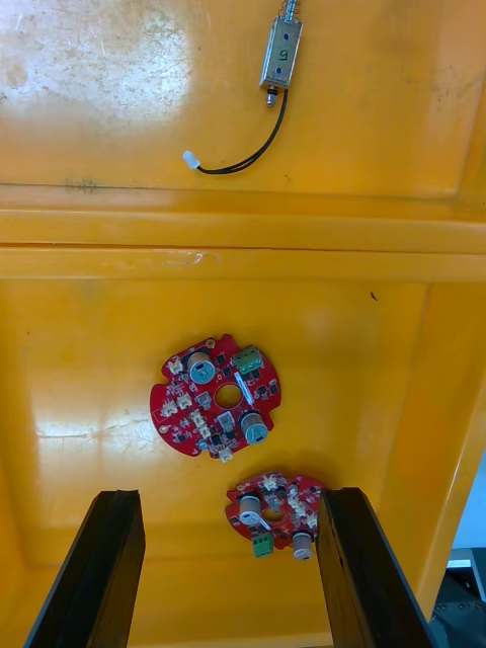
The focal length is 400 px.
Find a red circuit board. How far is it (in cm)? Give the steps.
Pixel: (184, 415)
Opposite edges: (161, 435), (268, 360)
Size in pixels = sqrt((268 - 161)**2 + (435 - 360)**2) = 131 px
Actual size ~ 9.1 cm
Depth = focal length * actual size / size in pixels = 400 * 9.1 / 131 = 27.8 cm
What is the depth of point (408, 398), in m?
0.297
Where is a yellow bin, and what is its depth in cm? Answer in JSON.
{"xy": [361, 253], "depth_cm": 18.9}
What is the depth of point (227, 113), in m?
0.220
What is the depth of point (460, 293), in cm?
24.1
